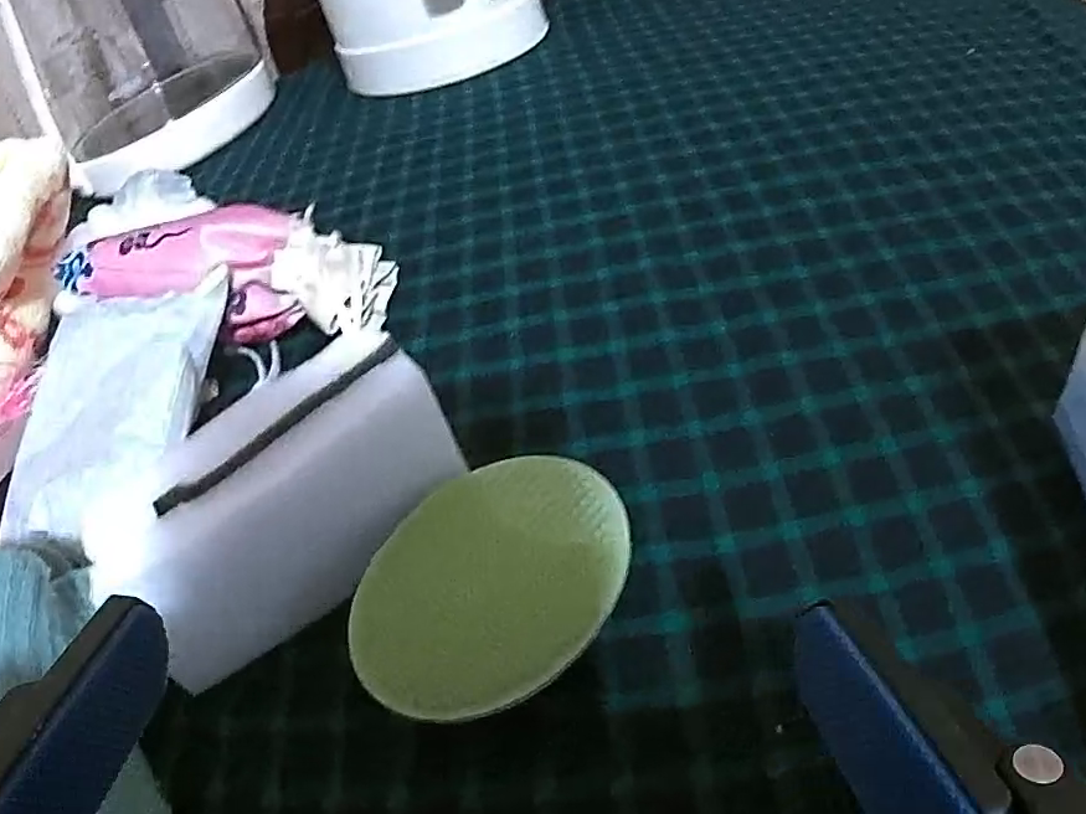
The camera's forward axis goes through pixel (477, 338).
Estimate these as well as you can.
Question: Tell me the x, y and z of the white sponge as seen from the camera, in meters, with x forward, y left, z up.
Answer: (0.152, 0.039, -0.027)

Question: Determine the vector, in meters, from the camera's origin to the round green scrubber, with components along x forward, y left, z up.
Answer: (0.140, -0.002, -0.042)

